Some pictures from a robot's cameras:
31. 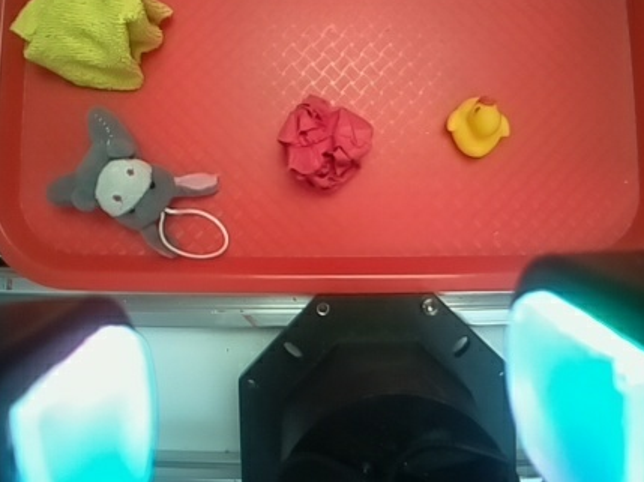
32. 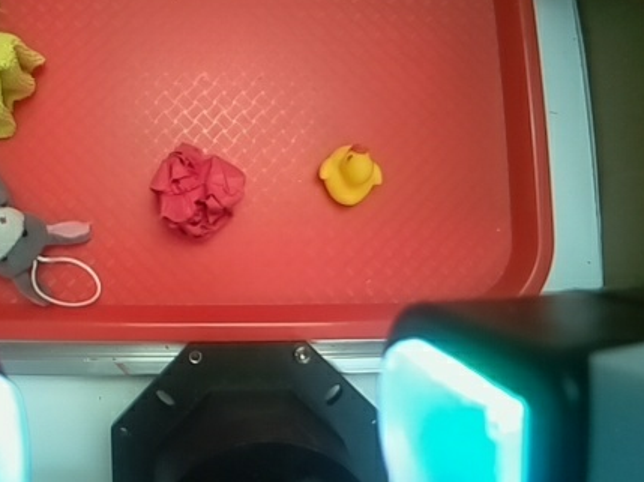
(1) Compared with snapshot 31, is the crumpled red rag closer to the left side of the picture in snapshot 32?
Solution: yes
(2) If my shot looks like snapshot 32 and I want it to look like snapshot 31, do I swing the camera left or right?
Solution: left
